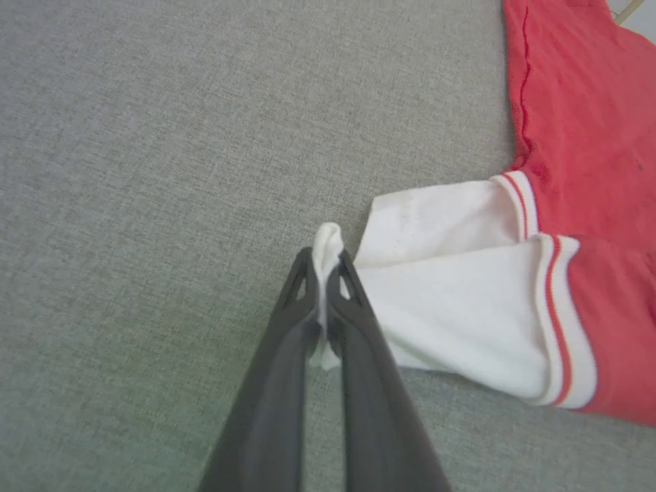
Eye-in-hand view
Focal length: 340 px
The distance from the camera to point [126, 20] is 15 centimeters.
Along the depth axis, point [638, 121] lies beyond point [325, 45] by 3 centimeters.
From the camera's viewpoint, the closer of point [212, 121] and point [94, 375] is point [94, 375].
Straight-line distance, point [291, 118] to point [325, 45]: 6 centimeters.
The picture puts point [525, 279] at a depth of 13 centimeters.
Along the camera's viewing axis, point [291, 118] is 15 centimeters out.
